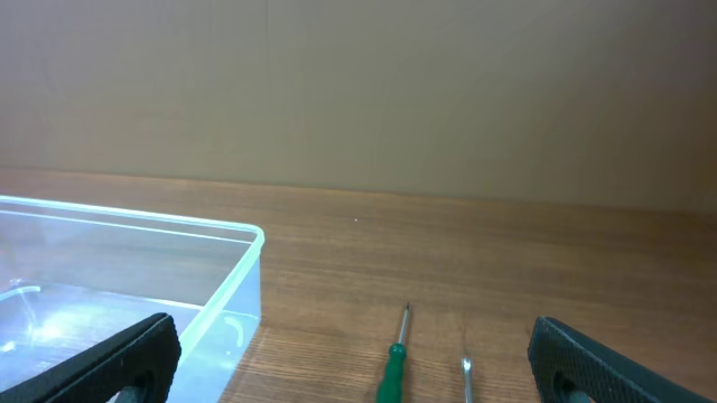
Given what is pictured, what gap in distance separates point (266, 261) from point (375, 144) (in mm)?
275

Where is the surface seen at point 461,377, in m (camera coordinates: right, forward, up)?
(0.088, 0.300, -0.148)

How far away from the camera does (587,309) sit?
0.380 meters

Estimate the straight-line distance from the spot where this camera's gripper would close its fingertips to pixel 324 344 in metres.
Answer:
0.254

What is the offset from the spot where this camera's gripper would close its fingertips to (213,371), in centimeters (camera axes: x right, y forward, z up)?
(-11.1, 18.8, -9.9)

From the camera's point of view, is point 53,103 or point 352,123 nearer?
point 352,123

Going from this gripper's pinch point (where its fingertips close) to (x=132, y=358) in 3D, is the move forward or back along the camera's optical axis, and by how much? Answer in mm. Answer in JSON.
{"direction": "back", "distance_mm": 19}

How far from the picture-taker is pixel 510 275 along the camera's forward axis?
1.408ft

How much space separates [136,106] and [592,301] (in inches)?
29.08

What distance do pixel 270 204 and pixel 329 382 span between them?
340 mm

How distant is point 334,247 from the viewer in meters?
0.474

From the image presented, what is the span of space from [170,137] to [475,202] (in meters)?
0.548

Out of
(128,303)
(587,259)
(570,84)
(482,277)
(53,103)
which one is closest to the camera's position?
(128,303)

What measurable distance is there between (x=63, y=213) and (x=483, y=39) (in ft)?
1.806

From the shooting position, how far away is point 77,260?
369mm

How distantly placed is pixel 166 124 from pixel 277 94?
0.217m

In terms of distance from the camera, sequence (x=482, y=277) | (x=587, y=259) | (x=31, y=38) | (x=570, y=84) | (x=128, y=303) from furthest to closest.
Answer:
(x=31, y=38) > (x=570, y=84) > (x=587, y=259) > (x=482, y=277) > (x=128, y=303)

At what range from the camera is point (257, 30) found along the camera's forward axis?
0.550 meters

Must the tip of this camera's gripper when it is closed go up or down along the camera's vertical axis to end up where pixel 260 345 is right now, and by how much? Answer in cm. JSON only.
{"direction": "down", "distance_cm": 9.6}

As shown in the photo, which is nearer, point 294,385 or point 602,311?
point 294,385

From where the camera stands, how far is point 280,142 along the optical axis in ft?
2.059

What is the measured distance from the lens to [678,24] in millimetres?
479

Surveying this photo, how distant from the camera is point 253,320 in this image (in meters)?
0.331

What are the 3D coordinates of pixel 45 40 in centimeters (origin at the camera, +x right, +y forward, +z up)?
(-51.7, 60.1, 26.6)

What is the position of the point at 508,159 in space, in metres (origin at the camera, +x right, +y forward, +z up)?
(0.249, 0.590, 0.066)

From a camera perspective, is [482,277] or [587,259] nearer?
[482,277]

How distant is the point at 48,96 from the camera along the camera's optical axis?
64.6 cm
